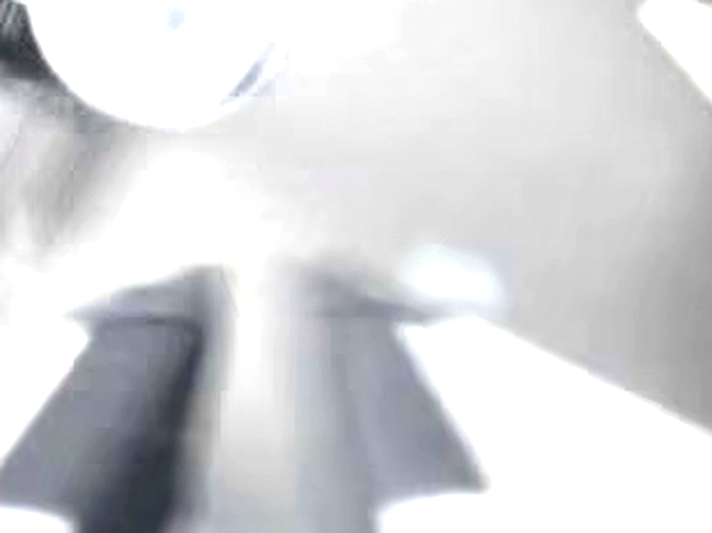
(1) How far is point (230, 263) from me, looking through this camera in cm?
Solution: ~56.9cm
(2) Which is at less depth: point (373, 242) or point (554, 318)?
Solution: point (554, 318)
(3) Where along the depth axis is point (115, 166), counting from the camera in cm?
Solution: ~72.2cm
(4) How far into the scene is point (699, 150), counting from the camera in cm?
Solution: ~36.2cm
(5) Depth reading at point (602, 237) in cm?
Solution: ~38.1cm
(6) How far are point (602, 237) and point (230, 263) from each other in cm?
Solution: ~21.9cm
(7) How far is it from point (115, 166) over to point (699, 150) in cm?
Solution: ~41.4cm
